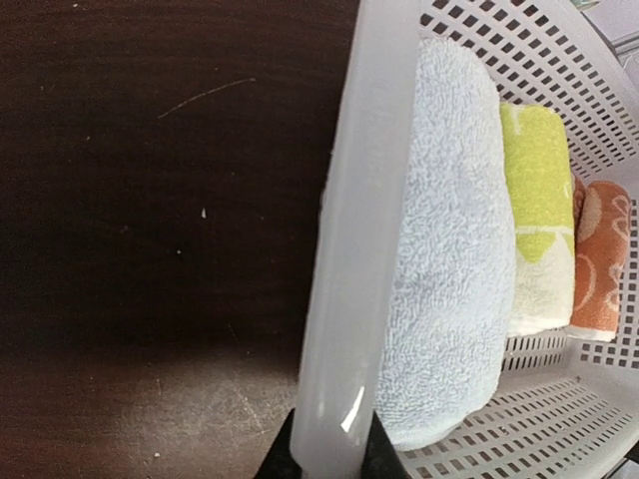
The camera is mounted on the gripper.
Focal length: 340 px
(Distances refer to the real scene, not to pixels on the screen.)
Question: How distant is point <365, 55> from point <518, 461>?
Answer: ~190 mm

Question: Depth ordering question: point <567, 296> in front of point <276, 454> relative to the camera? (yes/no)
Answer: No.

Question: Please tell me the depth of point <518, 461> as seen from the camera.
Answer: Close to 132 mm.

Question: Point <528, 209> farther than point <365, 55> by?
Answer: Something like 93 mm.

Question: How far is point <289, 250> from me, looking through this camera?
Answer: It's 166 mm away.

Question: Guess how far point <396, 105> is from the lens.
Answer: Approximately 67 mm.

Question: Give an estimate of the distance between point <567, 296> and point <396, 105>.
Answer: About 158 mm apart.

